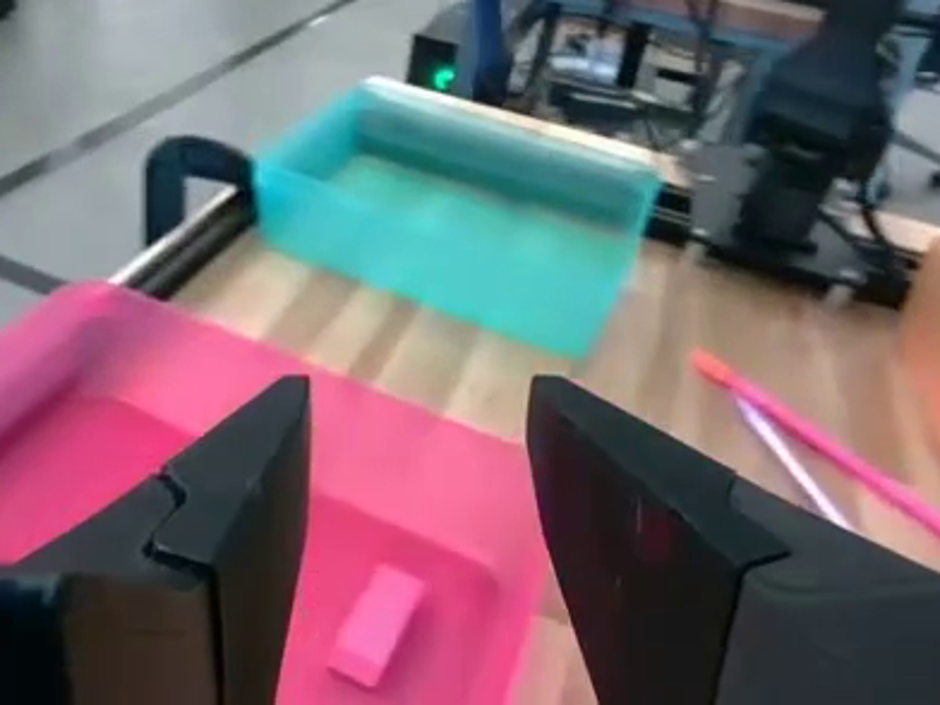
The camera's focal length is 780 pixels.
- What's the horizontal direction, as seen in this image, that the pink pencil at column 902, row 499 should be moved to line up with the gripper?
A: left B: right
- A
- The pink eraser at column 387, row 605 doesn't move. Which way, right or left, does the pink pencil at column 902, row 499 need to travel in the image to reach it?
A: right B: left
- B
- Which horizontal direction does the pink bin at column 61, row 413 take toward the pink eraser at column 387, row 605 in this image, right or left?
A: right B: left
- A
